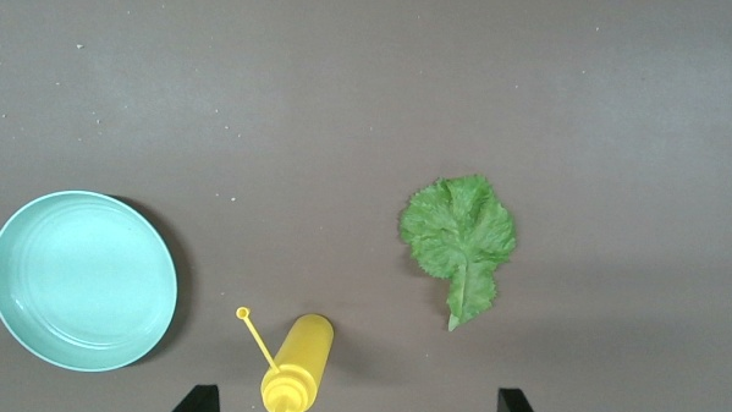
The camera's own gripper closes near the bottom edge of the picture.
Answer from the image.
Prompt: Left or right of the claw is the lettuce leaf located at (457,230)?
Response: right

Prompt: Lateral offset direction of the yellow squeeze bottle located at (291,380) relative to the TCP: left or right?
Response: left

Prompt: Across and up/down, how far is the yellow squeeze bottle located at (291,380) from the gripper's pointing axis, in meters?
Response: left: 0.071 m, then down: 0.092 m

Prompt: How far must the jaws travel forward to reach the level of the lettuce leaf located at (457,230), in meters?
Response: approximately 0.351 m

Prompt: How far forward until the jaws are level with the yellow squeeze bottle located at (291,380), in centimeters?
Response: approximately 21.5 cm

